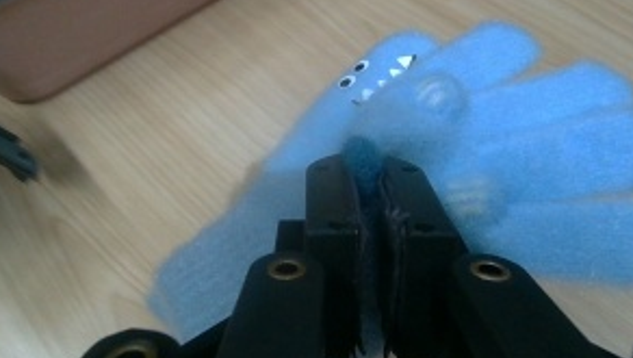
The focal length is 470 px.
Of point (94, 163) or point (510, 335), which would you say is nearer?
point (510, 335)

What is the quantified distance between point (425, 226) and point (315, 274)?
2.1cm

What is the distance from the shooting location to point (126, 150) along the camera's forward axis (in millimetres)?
271

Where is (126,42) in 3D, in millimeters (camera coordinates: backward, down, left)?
(-301, -88, 122)

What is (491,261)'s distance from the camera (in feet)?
0.240

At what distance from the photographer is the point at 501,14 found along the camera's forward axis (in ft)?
1.057

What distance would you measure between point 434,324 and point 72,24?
26.9 cm

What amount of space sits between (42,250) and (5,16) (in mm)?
120

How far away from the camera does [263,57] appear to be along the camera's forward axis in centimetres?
30.5

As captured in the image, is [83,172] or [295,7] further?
[295,7]

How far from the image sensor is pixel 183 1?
1.017 feet

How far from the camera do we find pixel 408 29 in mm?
316

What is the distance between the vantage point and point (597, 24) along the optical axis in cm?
31.5

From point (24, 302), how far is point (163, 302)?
7.0cm

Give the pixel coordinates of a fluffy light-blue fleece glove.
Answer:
[506, 170]

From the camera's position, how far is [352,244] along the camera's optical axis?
0.076 metres

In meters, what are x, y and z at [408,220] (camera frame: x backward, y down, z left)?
(-0.079, 0.007, -0.015)

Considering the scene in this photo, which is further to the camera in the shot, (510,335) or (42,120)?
(42,120)
